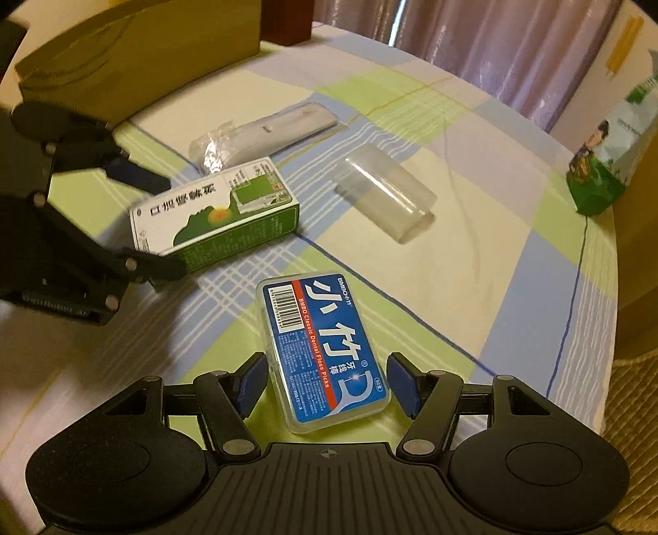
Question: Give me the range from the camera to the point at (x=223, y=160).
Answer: 22.9 centimetres.

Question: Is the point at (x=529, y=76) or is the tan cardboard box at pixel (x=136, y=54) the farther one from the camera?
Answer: The point at (x=529, y=76).

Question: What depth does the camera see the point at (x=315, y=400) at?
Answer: 11.8 centimetres.

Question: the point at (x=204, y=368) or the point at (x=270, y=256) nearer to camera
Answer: The point at (x=204, y=368).

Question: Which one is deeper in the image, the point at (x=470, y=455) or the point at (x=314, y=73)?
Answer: The point at (x=314, y=73).

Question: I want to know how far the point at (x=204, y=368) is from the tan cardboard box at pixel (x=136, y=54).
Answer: 33.9 centimetres.

